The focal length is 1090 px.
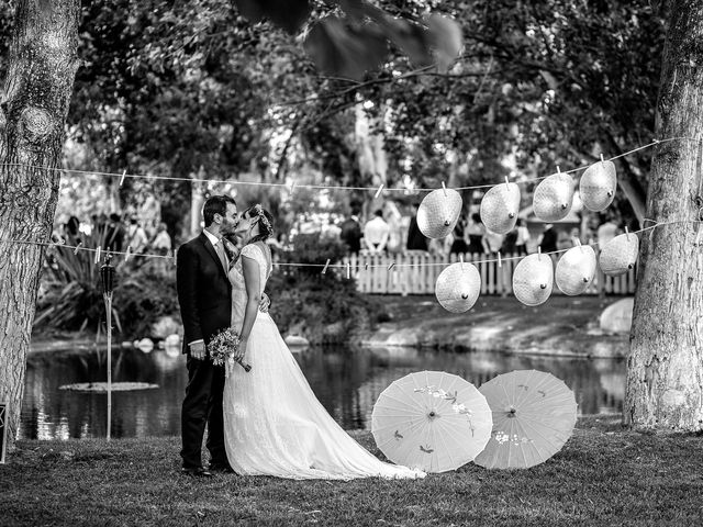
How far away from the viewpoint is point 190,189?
26.9 m

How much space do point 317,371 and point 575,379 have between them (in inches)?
150

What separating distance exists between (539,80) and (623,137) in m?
1.63

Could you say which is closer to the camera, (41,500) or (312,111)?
(41,500)

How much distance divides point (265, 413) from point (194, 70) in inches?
431

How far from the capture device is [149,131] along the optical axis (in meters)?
20.9

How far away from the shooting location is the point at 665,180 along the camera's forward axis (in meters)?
8.77

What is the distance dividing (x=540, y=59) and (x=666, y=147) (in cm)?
699

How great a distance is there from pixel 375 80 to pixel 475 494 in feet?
32.4

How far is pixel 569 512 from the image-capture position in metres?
5.88

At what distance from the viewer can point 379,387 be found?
14.2 m

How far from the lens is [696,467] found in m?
7.23

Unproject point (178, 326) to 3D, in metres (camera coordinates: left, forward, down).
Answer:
(3.44, 21.64, 1.25)

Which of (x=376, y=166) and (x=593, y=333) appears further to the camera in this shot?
(x=376, y=166)

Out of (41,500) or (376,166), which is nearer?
(41,500)

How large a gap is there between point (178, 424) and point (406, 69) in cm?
617

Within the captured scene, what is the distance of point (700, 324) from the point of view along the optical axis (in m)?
8.51

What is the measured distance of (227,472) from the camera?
6809mm

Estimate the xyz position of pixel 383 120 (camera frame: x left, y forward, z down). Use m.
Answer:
(-0.57, 19.19, -2.52)

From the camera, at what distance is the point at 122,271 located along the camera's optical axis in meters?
22.3

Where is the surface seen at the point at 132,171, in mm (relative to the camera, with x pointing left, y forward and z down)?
(4701, 23375, -1968)

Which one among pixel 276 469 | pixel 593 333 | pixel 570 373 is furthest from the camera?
pixel 593 333

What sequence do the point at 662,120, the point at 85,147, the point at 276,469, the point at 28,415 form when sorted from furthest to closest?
1. the point at 85,147
2. the point at 28,415
3. the point at 662,120
4. the point at 276,469
